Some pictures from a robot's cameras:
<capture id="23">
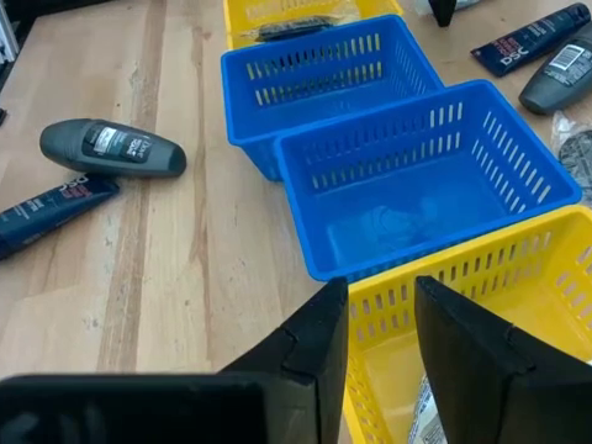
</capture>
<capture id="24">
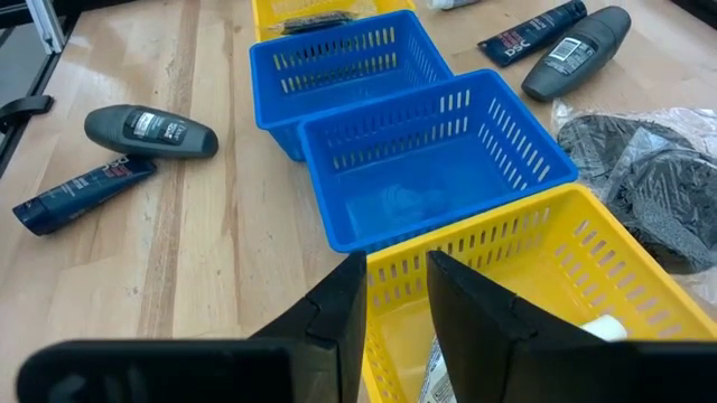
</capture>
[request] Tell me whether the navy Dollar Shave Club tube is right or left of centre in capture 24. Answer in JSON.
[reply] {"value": "left"}
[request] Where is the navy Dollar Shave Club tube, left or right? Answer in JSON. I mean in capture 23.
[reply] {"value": "left"}
